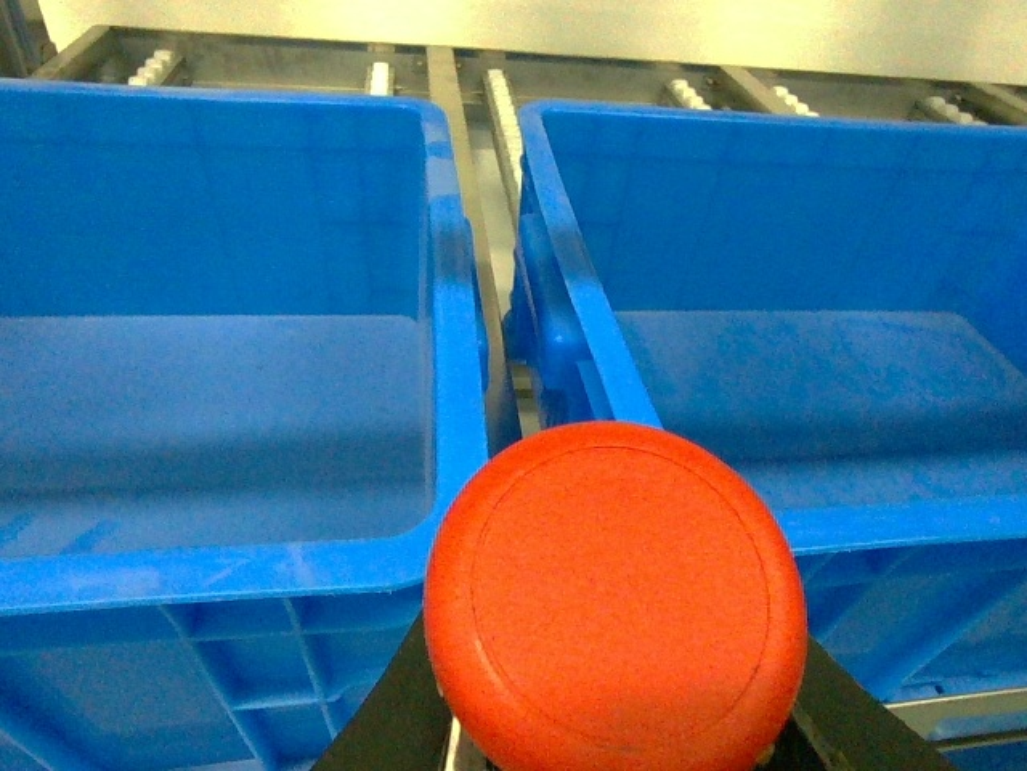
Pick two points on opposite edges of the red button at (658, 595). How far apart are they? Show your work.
True size ≈ 3.7 cm
Edge pixels: (424, 595), (803, 595)
Apparent size = 803 - 424 = 379 px
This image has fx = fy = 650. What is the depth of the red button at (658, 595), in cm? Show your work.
Distance from the camera = focal length × true size / apparent size = 650 × 3.7 / 379 = 6.3 cm
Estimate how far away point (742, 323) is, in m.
0.525
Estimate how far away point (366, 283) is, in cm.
45.3
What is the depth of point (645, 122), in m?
0.402
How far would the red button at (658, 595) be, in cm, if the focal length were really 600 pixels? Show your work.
Distance from the camera = focal length × true size / apparent size = 600 × 3.7 / 379 = 5.9 cm
